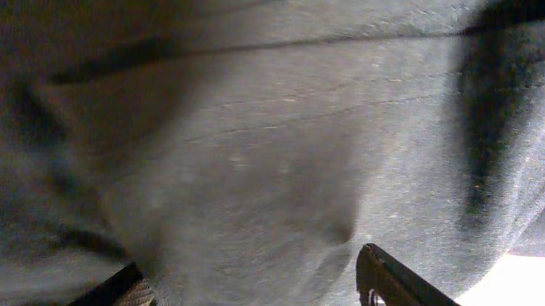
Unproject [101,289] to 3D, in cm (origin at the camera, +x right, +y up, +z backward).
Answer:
(-3.6, -2.8, -6.1)

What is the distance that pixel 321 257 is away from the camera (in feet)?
0.353

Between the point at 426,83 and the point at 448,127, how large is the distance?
0.075 feet

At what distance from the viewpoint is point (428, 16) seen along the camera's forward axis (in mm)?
99

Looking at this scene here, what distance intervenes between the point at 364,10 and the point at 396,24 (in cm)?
1.4

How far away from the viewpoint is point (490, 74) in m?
0.111

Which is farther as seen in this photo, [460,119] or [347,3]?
[460,119]

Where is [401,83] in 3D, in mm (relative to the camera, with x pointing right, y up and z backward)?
(45, 24, -102)

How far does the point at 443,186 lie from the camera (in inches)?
4.82

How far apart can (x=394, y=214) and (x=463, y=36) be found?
7.2cm

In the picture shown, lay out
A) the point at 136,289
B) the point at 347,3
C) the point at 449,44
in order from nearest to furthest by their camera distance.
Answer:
the point at 136,289 < the point at 347,3 < the point at 449,44

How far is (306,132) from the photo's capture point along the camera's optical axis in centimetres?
9.2

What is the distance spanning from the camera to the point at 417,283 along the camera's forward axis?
0.216 feet

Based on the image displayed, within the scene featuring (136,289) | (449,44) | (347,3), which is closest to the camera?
(136,289)

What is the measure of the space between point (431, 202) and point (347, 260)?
44 mm

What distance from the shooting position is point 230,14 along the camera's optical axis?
0.074 m

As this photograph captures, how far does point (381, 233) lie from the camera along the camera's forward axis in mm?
114

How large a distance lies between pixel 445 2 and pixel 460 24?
12 mm

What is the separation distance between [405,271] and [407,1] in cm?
8.1

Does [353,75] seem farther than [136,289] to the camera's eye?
Yes

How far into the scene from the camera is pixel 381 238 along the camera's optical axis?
0.115 meters

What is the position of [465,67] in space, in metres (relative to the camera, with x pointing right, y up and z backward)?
(0.074, 0.033, -0.112)
